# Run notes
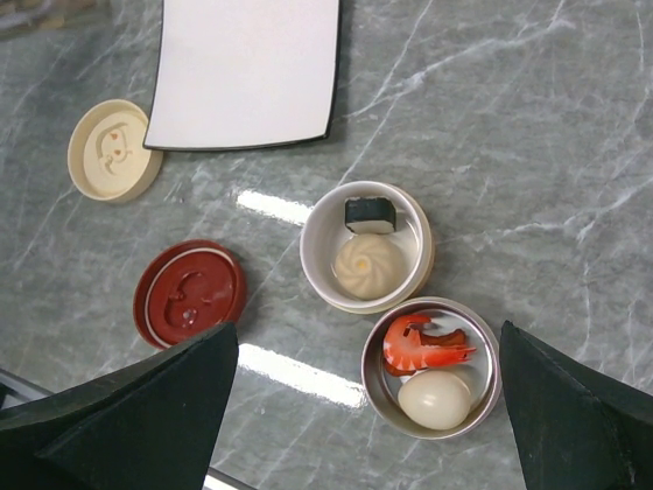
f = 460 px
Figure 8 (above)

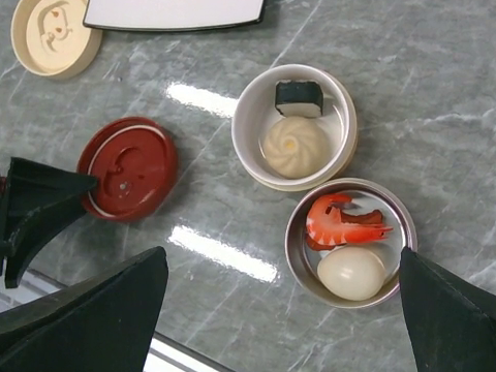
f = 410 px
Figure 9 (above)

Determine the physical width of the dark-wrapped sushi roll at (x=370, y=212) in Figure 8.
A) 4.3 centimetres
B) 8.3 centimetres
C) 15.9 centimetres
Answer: A
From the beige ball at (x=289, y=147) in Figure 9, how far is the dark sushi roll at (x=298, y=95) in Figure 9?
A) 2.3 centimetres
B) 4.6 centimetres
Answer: B
